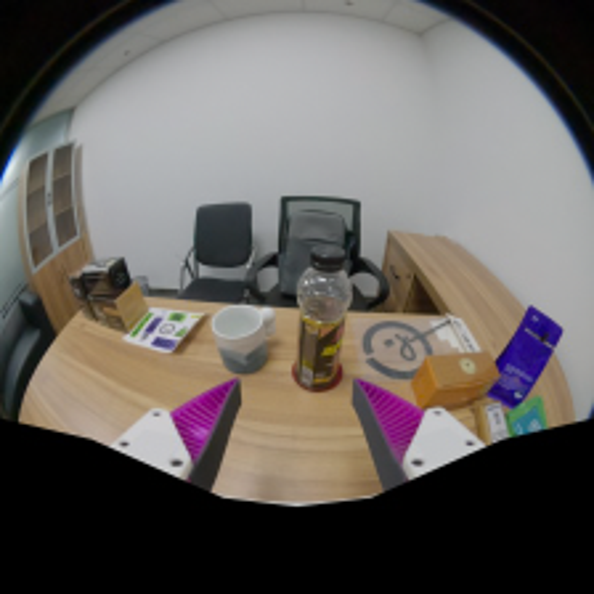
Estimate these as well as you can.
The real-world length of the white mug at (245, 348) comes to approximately 117 mm.
